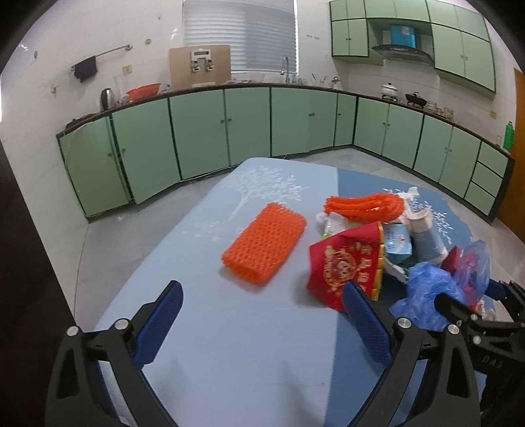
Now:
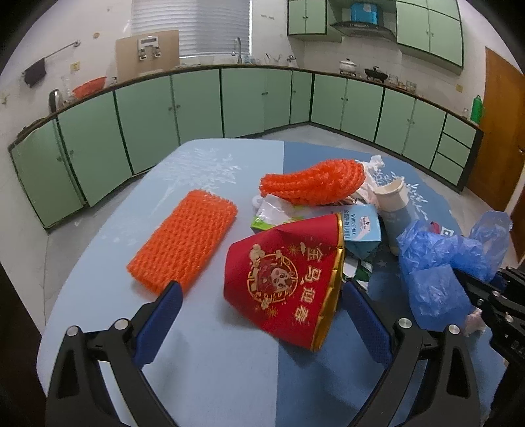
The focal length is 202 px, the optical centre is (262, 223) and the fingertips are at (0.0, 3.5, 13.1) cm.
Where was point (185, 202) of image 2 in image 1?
[266, 212]
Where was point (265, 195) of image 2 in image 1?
[329, 212]
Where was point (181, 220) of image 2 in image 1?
[266, 225]
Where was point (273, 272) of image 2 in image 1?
[339, 264]
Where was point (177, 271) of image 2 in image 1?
[269, 261]
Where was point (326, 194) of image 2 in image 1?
[376, 215]
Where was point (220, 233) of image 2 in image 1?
[296, 238]
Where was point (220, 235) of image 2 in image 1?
[295, 239]
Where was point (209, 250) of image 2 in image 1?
[288, 249]
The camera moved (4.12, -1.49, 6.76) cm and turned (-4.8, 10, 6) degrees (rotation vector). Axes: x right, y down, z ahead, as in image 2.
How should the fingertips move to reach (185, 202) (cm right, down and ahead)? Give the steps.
In image 1: (266, 212)
Lens distortion: too large to triangulate
Depth by eye ~ 21.7 cm
Right of the camera ~ -8.8 cm
Down from the camera ~ -2.4 cm
From the fingertips = (right, down, depth) - fingertips = (-8.8, -2.4, 21.7) - (0.0, 3.5, 13.1) = (-8.8, -5.9, 8.6) cm
Is that point where the fingertips would close? no
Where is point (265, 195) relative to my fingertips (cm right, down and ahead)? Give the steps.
In image 1: (329, 212)
Lens distortion: too large to triangulate
Depth by eye ~ 22.1 cm
Right of the camera = (x - centre x) * depth / focal length = (265 - 262) * 22.1 / 202 = 0.3 cm
Down from the camera = (y - centre y) * depth / focal length = (195 - 223) * 22.1 / 202 = -3.1 cm
From the fingertips = (right, down, depth) - fingertips = (0.3, -3.1, 22.1) - (0.0, 3.5, 13.1) = (0.3, -6.6, 9.0) cm
Is that point where the fingertips would close? no
